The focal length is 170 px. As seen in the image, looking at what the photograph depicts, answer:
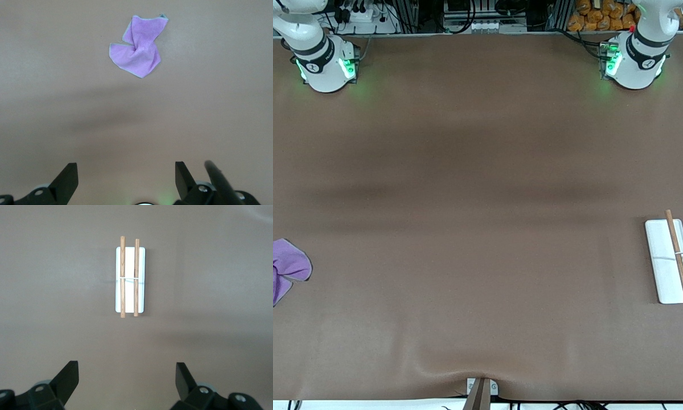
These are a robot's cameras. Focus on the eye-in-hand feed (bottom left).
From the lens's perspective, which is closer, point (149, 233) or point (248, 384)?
point (149, 233)

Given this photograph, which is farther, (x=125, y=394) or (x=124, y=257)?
(x=125, y=394)

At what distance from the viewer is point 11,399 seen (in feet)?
0.319

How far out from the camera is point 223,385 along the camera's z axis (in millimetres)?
652

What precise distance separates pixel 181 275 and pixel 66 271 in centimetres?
43.5

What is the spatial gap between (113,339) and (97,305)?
0.149 metres

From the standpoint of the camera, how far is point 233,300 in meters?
0.620

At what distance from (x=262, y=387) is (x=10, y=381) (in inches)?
39.96

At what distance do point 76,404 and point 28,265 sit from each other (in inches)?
23.06

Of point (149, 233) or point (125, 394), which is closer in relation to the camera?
point (149, 233)

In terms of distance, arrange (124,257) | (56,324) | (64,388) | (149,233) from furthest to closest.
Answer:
(56,324)
(149,233)
(124,257)
(64,388)

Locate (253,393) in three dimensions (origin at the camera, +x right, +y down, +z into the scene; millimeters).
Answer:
(461, 334, 651)

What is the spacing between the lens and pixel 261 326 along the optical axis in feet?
2.054

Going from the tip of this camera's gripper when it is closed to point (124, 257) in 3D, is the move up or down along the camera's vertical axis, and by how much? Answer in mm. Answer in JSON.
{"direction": "up", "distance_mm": 215}

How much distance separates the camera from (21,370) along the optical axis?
0.666 meters

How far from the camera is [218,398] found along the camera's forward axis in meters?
0.105

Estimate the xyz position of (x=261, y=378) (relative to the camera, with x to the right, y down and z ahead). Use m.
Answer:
(0.486, 0.272, 0.645)

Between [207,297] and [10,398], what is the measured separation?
2.072 ft

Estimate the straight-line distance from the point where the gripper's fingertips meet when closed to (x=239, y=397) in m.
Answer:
0.099

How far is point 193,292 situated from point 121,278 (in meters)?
0.292

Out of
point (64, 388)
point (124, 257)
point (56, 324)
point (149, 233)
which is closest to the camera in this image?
point (64, 388)

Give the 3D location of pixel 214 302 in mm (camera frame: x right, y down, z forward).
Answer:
(291, -25, 622)

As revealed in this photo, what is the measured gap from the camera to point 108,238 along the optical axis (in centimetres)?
60.9

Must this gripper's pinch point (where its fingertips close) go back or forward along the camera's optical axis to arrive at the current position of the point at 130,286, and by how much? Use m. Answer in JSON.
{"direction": "forward", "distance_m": 0.443}

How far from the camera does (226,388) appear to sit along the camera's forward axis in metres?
0.653

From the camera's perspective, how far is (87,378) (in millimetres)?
665

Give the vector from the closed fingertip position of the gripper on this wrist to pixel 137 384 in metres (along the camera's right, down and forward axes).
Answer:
(0.009, 0.240, 0.498)
